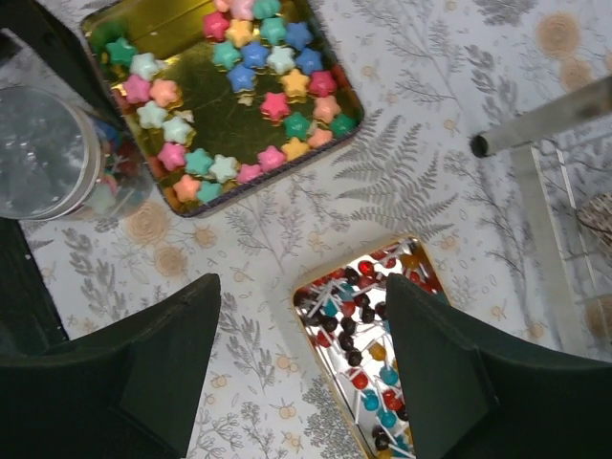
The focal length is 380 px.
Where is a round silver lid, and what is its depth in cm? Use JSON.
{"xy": [43, 145], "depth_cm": 23.4}
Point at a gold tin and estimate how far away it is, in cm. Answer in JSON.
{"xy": [163, 28], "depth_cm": 32.8}
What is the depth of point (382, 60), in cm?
33.8
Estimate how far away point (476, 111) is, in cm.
34.0
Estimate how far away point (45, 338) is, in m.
0.348
